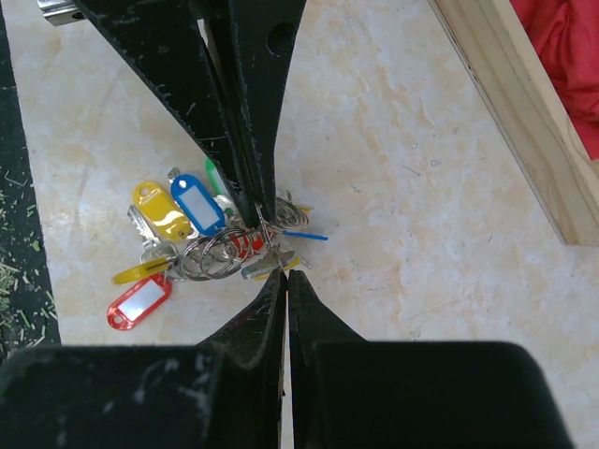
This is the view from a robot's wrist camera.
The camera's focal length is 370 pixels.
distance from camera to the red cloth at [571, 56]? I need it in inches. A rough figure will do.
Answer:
12
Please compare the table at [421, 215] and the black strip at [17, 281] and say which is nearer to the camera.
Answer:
black strip
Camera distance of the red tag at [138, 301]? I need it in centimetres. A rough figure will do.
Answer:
26
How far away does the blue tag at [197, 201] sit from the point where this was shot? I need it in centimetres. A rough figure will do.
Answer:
26
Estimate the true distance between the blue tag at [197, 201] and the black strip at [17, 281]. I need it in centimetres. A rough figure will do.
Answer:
13
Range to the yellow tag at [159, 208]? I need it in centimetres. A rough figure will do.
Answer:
26
